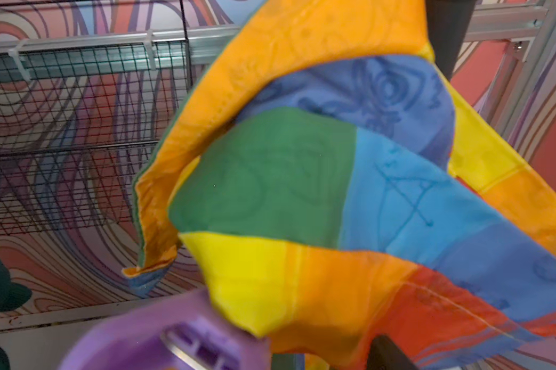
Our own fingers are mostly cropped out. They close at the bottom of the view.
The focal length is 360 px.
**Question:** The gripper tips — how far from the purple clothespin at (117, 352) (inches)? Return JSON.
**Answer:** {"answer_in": 1.5}

